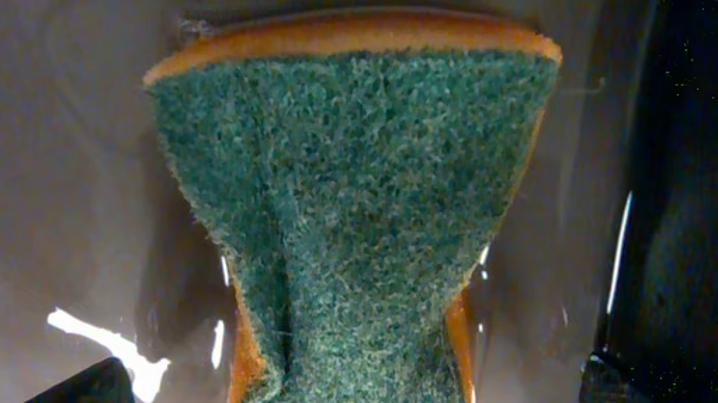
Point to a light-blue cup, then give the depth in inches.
Not found.
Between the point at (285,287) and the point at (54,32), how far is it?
2.2 inches.
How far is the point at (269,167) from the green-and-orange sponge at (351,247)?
0.7 inches.
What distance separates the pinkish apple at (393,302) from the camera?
Not visible.
